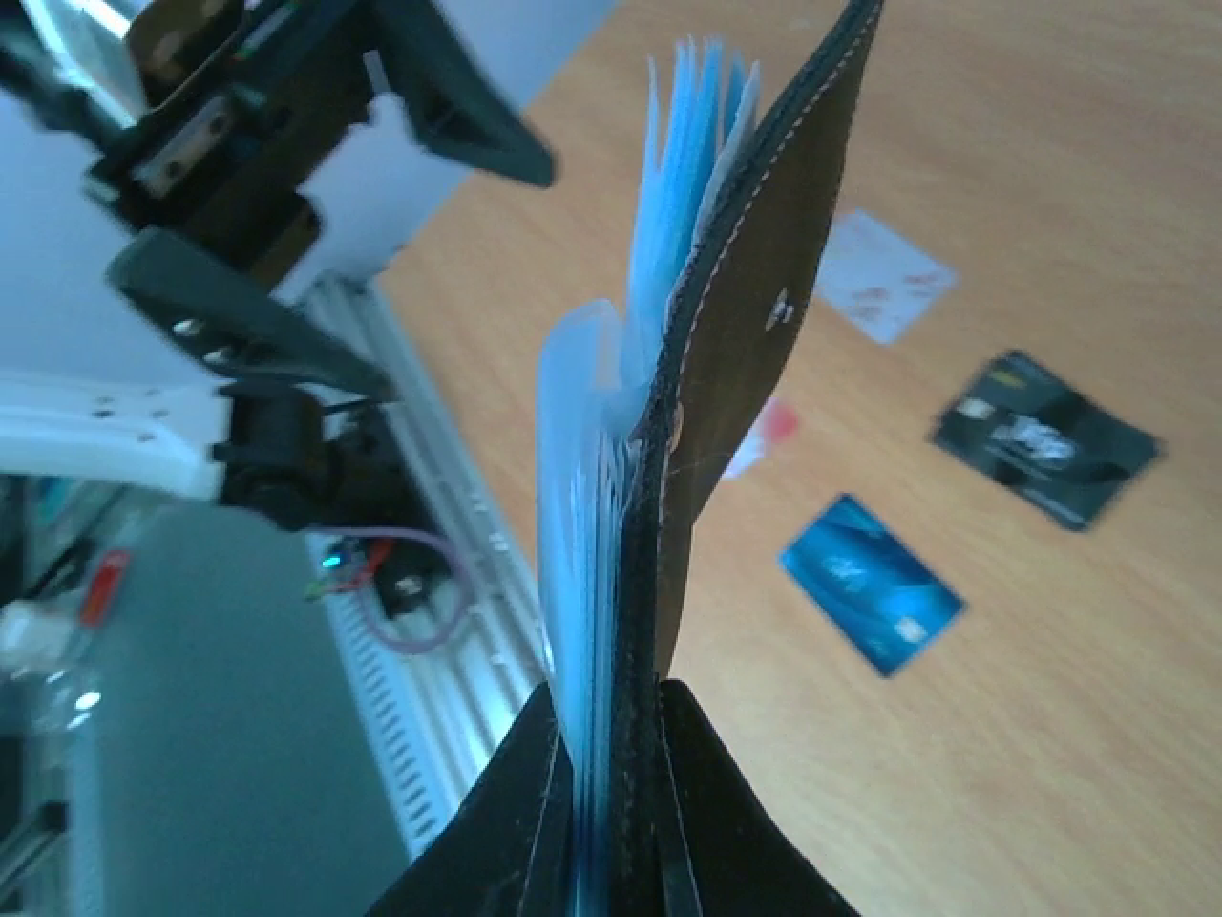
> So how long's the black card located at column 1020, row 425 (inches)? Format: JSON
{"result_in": 3.2}
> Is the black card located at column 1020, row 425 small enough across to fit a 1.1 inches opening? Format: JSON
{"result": false}
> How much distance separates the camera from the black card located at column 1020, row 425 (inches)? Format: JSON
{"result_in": 14.3}
